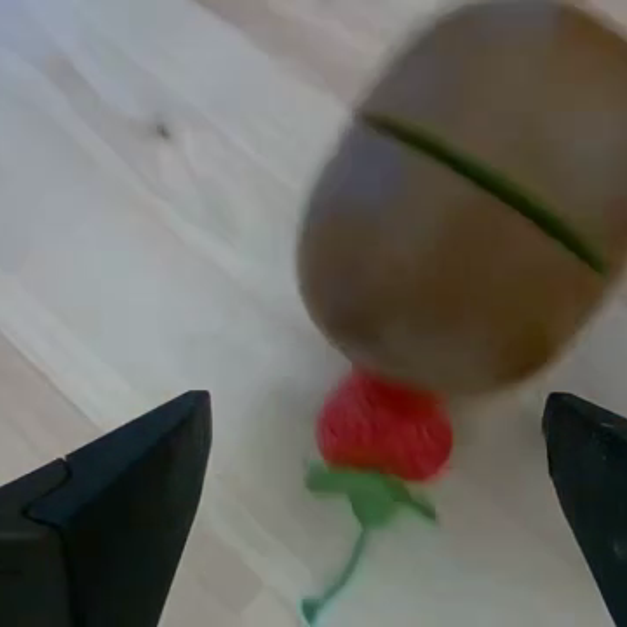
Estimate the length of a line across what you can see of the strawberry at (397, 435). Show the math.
Real span ≈ 2.6 cm
Opposite edges: (323, 411), (450, 452)
Span in pixels = √((450 − 323)² + (452 − 411)²) = 133 px
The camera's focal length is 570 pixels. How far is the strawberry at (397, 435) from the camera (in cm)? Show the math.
Depth = focal length × real span ÷ span in pixels = 570 × 2.6 ÷ 133 = 11.1 cm
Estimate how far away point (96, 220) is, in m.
0.137
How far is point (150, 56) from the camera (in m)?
0.137
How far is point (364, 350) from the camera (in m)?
0.087
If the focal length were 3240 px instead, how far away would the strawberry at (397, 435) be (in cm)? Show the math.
Depth = focal length × real span ÷ span in pixels = 3240 × 2.6 ÷ 133 = 63.3 cm
